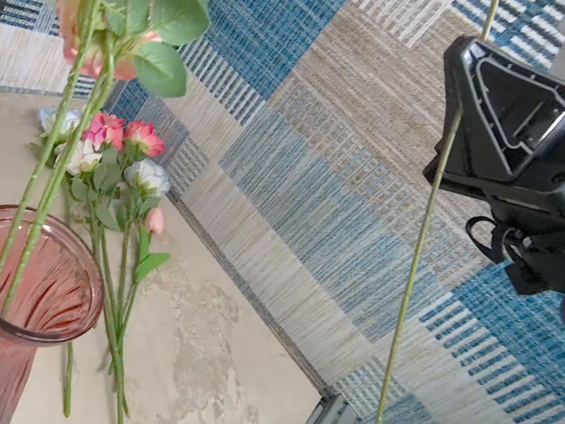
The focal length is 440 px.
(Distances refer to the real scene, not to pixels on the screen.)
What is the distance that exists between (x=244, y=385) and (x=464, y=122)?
0.48 meters

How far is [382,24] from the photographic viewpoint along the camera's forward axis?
749 mm

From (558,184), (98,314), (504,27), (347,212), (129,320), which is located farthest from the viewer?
(347,212)

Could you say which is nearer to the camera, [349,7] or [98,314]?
[98,314]

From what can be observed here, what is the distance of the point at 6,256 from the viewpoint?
0.25 m

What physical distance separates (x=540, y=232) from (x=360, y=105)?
0.45 meters

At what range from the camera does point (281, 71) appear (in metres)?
0.81

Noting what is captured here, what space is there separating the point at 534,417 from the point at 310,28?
0.62m

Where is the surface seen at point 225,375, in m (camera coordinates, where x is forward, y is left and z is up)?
(0.646, 0.086, -0.221)

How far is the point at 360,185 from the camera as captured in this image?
791 millimetres

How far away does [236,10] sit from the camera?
2.726ft

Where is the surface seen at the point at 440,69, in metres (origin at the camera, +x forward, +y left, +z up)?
(0.731, -0.205, 0.188)

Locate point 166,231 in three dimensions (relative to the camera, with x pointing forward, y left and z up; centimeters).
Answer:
(77.6, 21.0, -3.3)

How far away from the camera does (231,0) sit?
2.726 feet

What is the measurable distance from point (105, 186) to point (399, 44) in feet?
1.63

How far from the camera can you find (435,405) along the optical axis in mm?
793

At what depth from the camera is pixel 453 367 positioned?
2.553 feet

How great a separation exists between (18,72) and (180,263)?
0.45m

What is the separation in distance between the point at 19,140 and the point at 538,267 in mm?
654

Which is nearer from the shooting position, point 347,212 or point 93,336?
point 93,336

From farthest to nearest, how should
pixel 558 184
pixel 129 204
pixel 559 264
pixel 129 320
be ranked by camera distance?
pixel 129 204 > pixel 129 320 > pixel 559 264 > pixel 558 184

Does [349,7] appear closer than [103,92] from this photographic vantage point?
No

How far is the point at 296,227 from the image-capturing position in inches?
33.04
